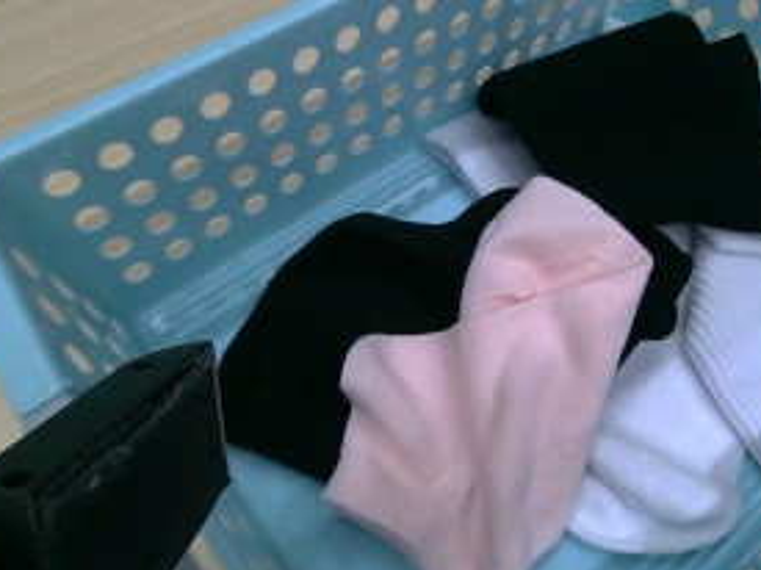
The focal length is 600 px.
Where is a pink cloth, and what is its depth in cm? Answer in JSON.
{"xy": [477, 397], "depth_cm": 19.1}
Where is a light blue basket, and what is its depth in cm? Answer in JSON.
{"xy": [120, 222], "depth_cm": 17.8}
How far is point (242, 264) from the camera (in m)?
0.222
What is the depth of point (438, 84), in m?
0.228
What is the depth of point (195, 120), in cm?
16.8
